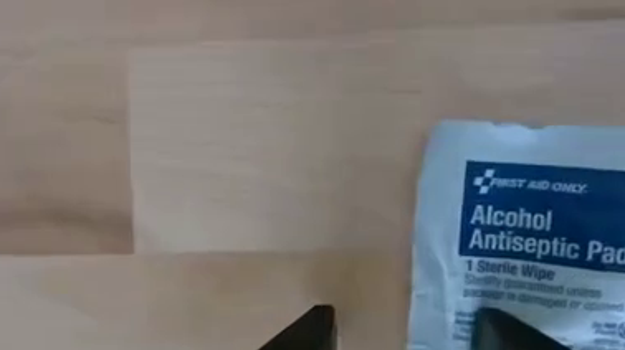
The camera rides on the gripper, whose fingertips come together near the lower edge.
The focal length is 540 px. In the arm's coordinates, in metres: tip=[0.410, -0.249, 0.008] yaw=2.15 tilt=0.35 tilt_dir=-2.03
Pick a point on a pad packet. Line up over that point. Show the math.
Pad packet: at (551, 246)
Going straight down, the gripper lands at: (421, 335)
Error right in the image ≈ 0.025 m
Error up in the image ≈ 0.018 m
Image right, in the arm's axes = (cos(yaw), sin(yaw)) = (cos(2.15), sin(2.15)) = (-0.547, 0.837)
Image up, in the arm's axes = (-sin(yaw), cos(yaw)) = (-0.837, -0.547)
Move = error right × image right + error up × image up = 0.025 × (-0.547, 0.837) + 0.018 × (-0.837, -0.547) = (-0.029, 0.011) m
Target = tip + move = (0.410, -0.249) + (-0.029, 0.011) = (0.381, -0.238) m
Distance to move = √((-0.029)² + 0.011²) = 0.031 m
Lined up to begin with (within 0.02 m)? 0.031 ≥ 0.02, so no
